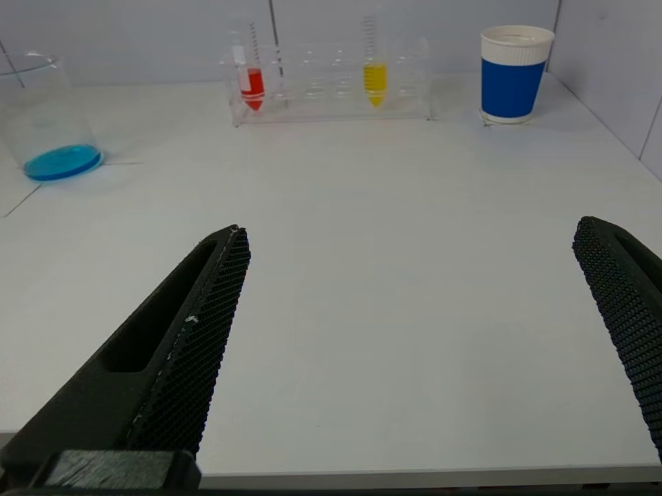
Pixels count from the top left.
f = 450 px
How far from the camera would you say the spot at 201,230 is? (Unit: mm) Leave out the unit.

386

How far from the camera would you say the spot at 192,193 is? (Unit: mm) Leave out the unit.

435

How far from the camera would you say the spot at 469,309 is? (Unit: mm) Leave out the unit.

287

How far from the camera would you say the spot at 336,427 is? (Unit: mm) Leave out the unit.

233

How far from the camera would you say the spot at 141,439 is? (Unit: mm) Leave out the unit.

71

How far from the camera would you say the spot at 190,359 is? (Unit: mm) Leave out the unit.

89

